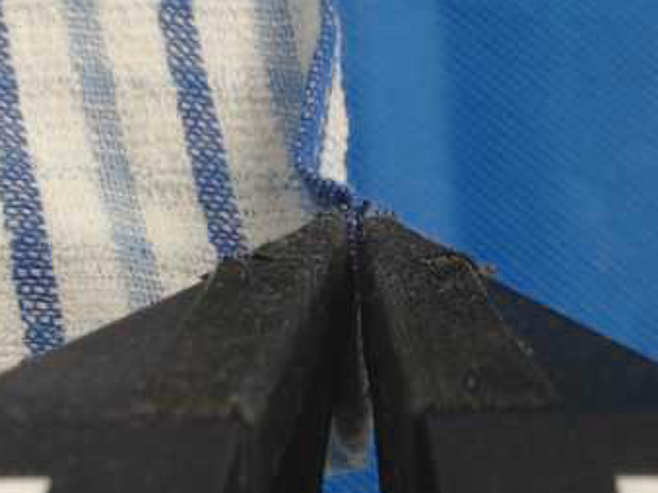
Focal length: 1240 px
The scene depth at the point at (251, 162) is 17.5 cm.
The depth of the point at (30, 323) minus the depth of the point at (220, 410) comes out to 8.4 cm.
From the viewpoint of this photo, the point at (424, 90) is 18.7 cm away.
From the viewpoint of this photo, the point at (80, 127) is 17.4 cm away.
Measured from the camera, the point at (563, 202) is 18.8 cm away.
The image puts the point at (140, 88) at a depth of 17.6 cm.
